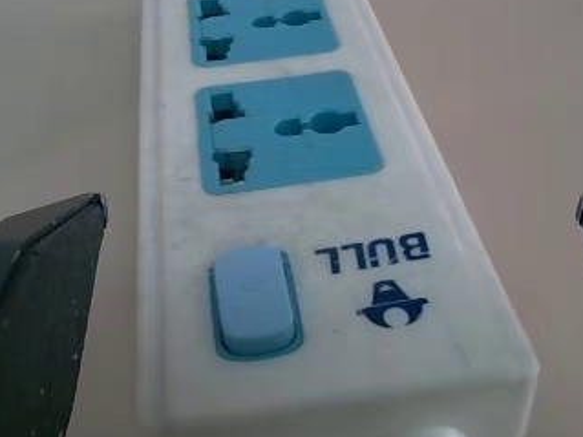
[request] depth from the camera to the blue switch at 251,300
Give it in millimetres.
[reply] It's 101 millimetres away.
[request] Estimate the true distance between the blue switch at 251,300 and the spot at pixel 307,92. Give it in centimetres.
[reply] Roughly 5.2 centimetres in a straight line.
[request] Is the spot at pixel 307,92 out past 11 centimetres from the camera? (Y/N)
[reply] Y
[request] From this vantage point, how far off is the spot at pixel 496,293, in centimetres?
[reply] Roughly 10.4 centimetres from the viewpoint.
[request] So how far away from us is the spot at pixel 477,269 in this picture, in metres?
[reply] Approximately 0.107 metres.
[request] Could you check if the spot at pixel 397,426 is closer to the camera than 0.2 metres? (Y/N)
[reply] Y
